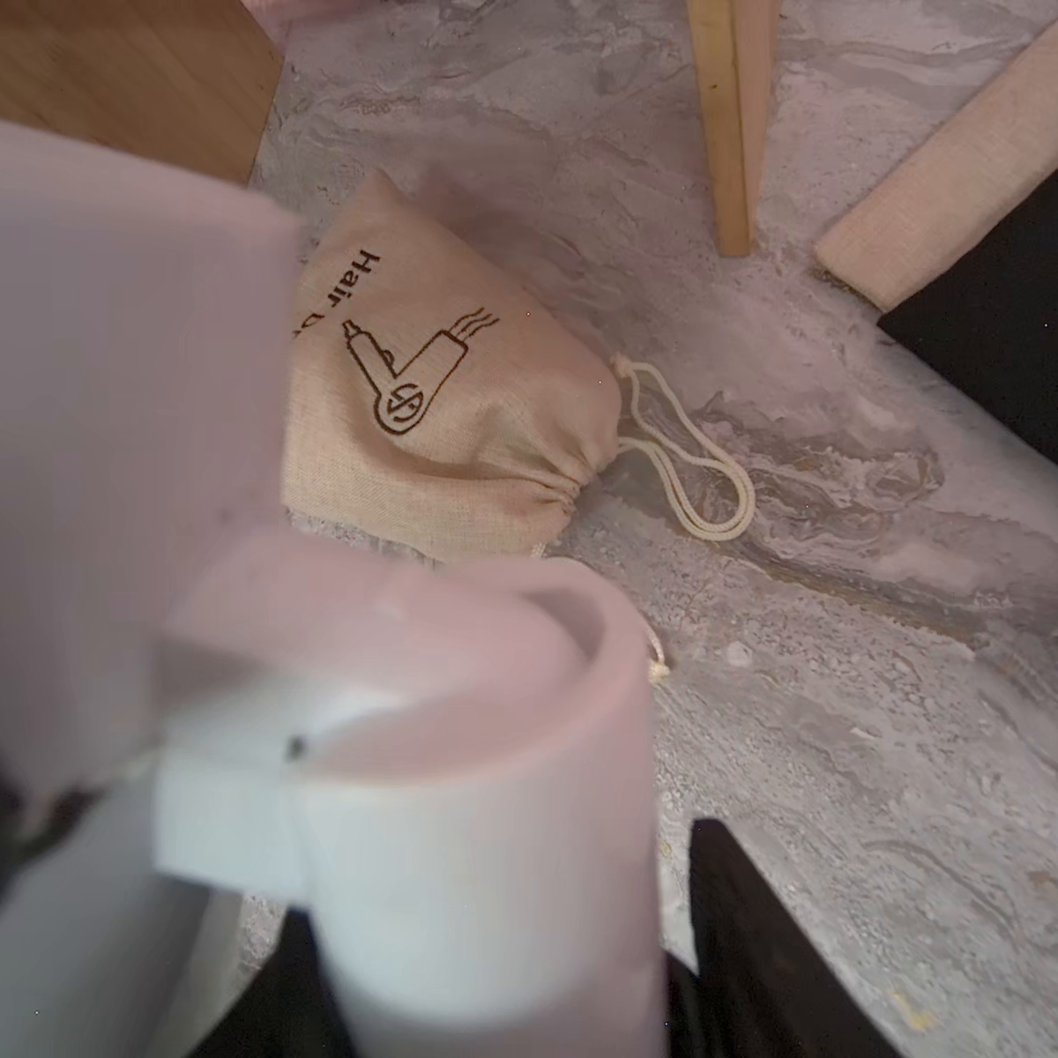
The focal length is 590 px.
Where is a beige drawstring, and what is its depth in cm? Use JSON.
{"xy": [711, 531], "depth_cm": 27.4}
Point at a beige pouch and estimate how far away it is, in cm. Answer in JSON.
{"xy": [453, 416], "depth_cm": 25.7}
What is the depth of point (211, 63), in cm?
43.0
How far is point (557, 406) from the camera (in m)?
0.26
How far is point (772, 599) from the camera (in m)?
0.26
